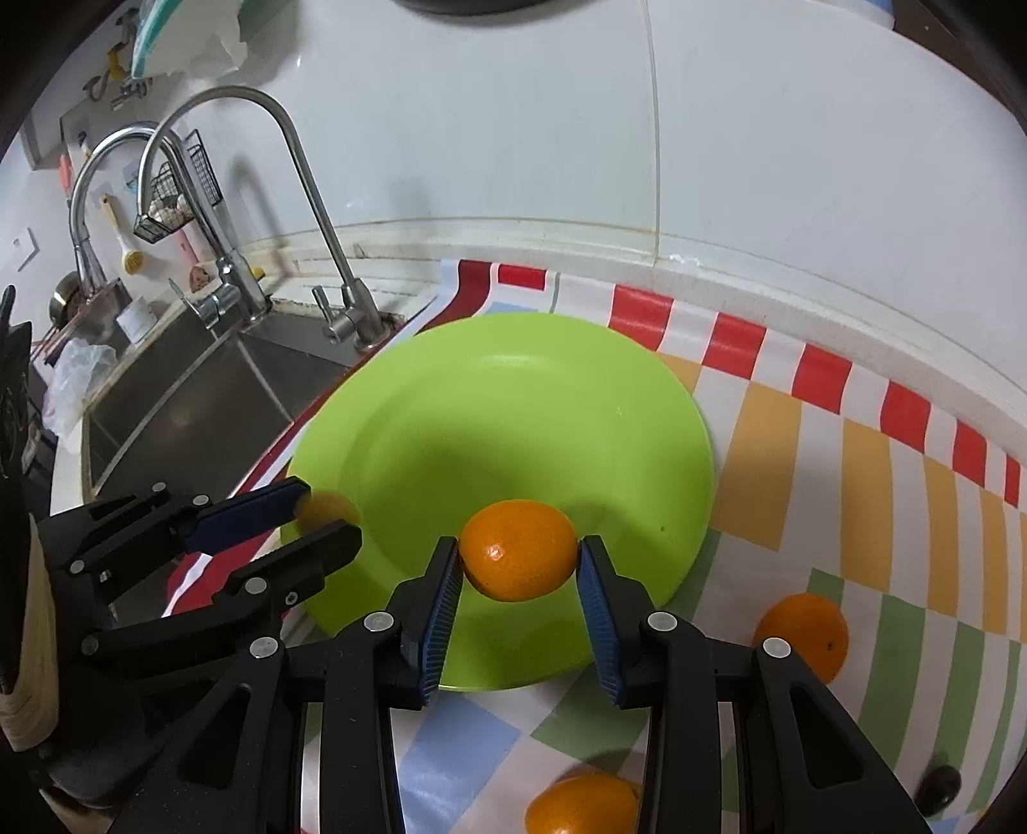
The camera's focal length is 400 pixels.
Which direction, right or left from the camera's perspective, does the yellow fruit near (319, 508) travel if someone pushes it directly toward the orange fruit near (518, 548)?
right
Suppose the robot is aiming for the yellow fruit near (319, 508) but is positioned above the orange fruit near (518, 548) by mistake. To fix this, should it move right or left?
left
